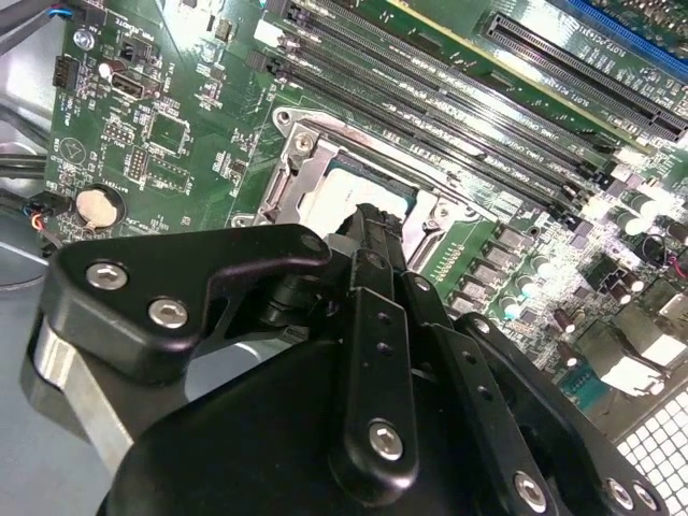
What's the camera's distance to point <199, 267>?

82 millimetres

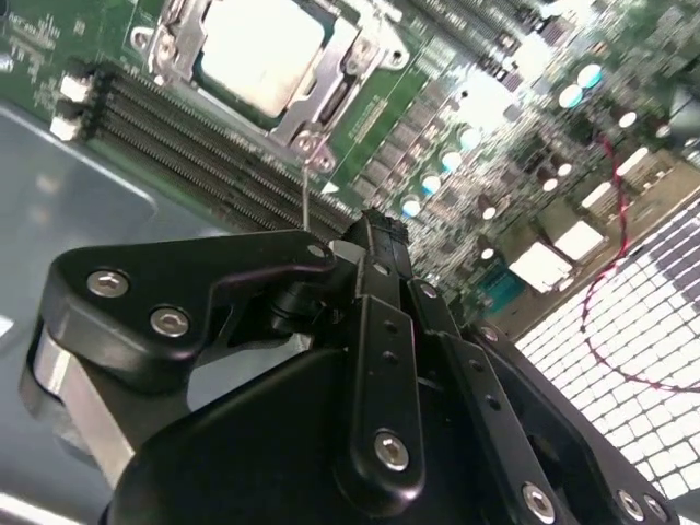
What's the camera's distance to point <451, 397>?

86 millimetres

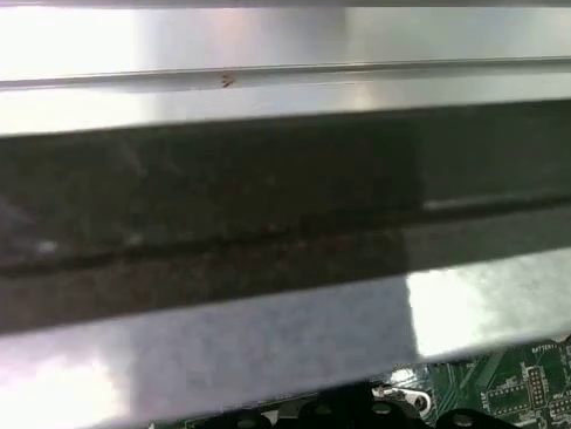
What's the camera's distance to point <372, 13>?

231 millimetres

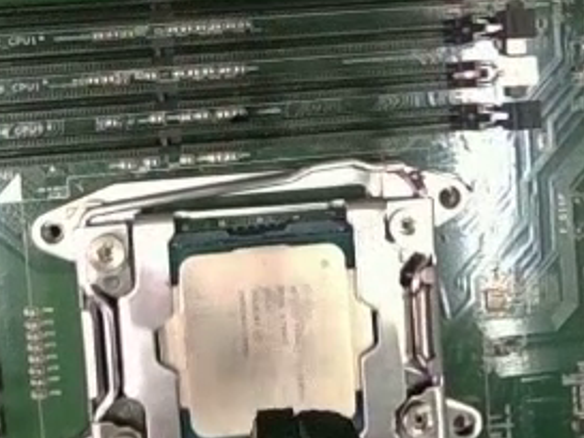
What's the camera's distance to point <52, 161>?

192 millimetres

